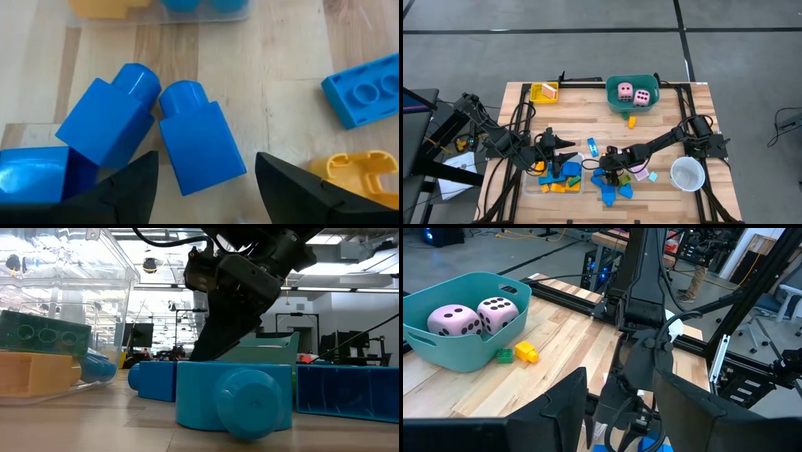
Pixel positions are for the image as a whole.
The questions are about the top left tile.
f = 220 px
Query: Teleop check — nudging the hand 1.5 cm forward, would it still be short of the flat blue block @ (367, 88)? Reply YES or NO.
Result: YES
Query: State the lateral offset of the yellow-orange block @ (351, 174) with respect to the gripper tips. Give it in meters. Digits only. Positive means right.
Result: 0.073
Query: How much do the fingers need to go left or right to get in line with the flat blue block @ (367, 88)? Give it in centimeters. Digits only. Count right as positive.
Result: 9.2
